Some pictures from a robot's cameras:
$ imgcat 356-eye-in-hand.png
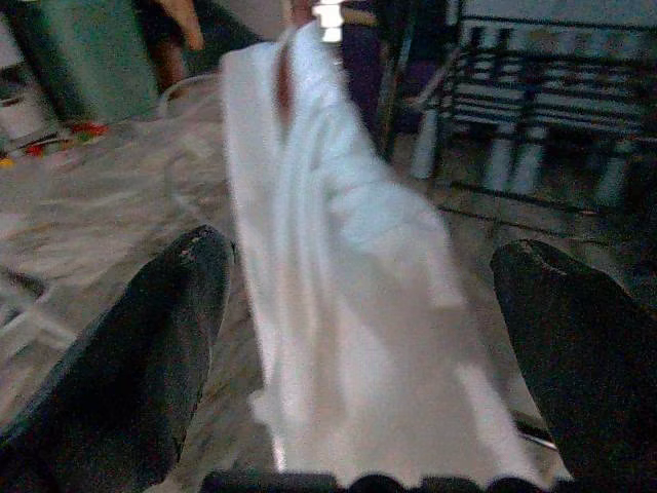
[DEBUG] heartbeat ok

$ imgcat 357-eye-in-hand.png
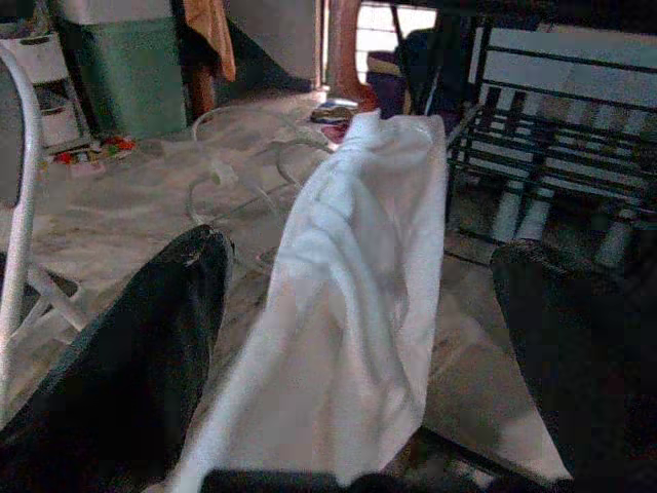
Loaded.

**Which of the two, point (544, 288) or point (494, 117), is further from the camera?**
Point (494, 117)

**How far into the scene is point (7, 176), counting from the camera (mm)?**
Around 463 mm

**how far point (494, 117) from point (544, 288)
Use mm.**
Around 1360 mm

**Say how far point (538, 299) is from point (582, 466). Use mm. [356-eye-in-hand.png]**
Around 29 mm

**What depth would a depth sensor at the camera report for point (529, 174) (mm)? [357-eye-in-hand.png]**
Around 1193 mm

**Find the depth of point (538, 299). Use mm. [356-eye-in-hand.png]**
Around 83 mm

